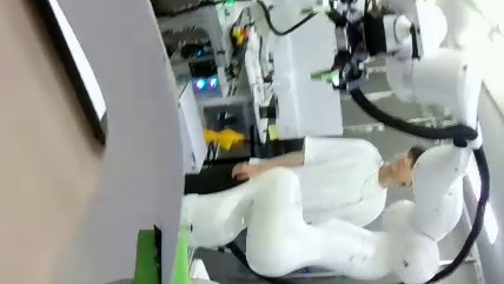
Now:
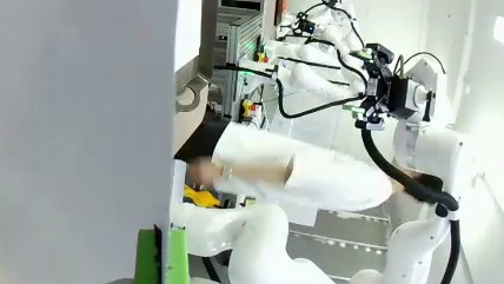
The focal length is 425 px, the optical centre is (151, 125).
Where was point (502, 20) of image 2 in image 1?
out of view
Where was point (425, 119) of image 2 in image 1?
[415, 56]
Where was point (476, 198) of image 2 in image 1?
[496, 51]
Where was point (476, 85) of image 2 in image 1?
out of view
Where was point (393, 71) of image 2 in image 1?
[363, 8]
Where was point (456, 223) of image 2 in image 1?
[479, 150]
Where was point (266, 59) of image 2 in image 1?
out of view
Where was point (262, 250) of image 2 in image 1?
[277, 229]
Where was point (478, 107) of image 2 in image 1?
out of view
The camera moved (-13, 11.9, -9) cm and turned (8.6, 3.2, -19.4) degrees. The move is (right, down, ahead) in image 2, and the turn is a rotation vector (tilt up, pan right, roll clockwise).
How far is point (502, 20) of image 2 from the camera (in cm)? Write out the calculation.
In image 1: out of view, so can't triangulate
Depth ≈ 245.5 cm
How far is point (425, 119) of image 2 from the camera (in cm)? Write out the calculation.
In image 1: (415, 56)
Lens distortion: too large to triangulate
Depth ≈ 65.4 cm
